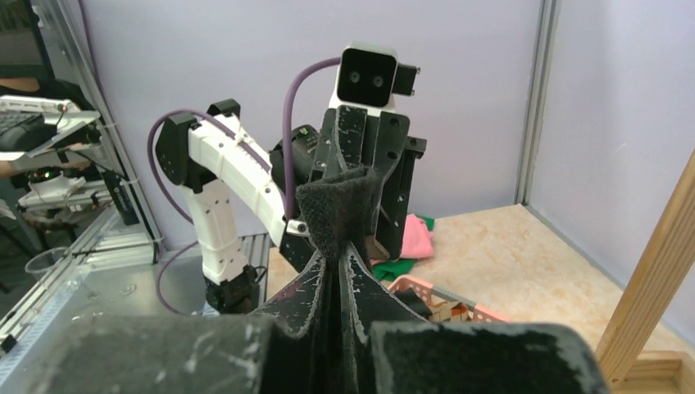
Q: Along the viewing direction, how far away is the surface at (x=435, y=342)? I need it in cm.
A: I'd estimate 3.2 cm.
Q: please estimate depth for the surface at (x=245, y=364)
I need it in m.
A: 0.031 m, roughly.
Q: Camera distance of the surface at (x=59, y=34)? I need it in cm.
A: The surface at (x=59, y=34) sits about 68.6 cm away.
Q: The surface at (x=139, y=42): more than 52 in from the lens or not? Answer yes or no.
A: no
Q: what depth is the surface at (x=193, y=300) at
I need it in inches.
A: 30.7 in, roughly.
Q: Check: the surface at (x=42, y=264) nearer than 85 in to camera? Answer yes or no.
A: yes
